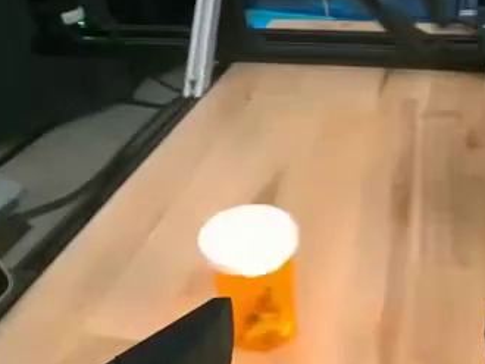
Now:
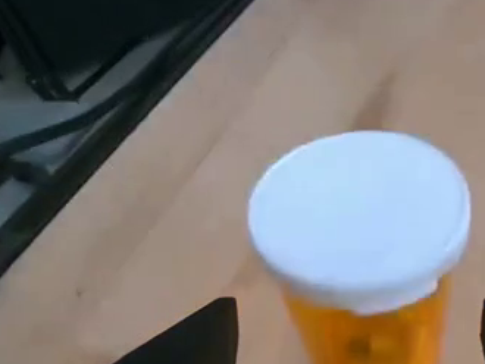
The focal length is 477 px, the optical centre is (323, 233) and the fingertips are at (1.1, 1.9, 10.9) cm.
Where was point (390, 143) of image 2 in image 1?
[267, 210]
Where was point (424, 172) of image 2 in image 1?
[280, 226]
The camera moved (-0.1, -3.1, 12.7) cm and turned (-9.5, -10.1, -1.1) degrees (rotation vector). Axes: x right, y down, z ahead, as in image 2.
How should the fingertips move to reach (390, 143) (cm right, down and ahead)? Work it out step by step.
Same point in image 1: (267, 210)
Lens distortion: small, but the parallax is too slight for a reliable depth
Depth ≈ 10.4 cm
Right of the camera = (x - centre x) × depth / focal length = (390 - 323) × 10.4 / 477 = 1.5 cm
Down from the camera = (y - centre y) × depth / focal length = (143 - 233) × 10.4 / 477 = -2.0 cm
From the fingertips = (right, down, depth) - fingertips = (1.5, -2.0, 10.4) - (1.1, 1.9, 10.9) = (0.4, -3.9, -0.5) cm
Would closing now pinch that exact spot? no
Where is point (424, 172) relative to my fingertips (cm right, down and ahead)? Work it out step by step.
Same point in image 1: (280, 226)
Lens distortion: small
Corrected for the turn = (280, 226) rotated by (9.5, 10.1, 1.1) degrees = (365, 146)
Disparity in x = 365 - 424 = -59 px
Pixels from centre = 365 - 323 = 42 px
Depth = (focal length × move right - pixels from centre × move ahead) / disparity = (477 × (-0.1) - 42 × 12.7) / (-59) = (-47.7 - 533.4) / (-59) = -581.1 / (-59) = 9.8 cm
Right of the camera = (x - centre x) × depth / focal length = (424 - 323) × 9.8 / 477 = 2.1 cm
Down from the camera = (y - centre y) × depth / focal length = (172 - 233) × 9.8 / 477 = -1.3 cm
From the fingertips = (right, down, depth) - fingertips = (2.1, -1.3, 9.8) - (1.1, 1.9, 10.9) = (1.0, -3.2, -1.1) cm
Would closing now pinch that exact spot? no
